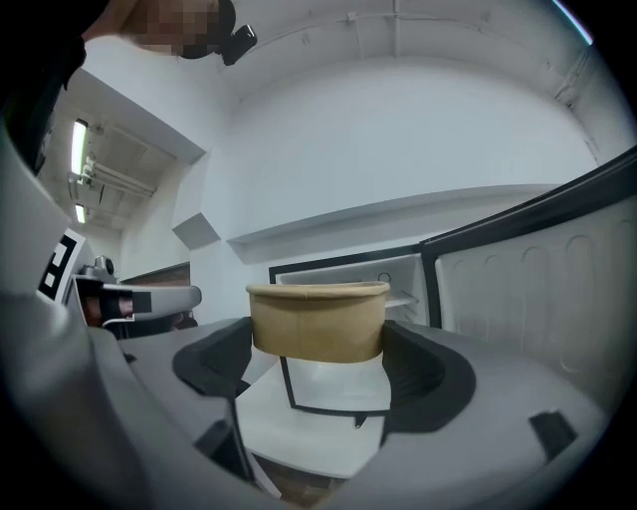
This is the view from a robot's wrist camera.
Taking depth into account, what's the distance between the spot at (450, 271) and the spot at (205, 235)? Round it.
About 115 centimetres
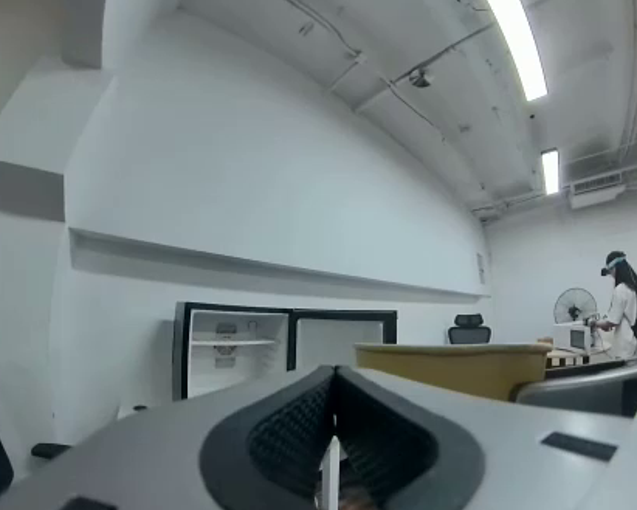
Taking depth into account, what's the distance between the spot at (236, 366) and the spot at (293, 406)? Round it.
About 104 centimetres
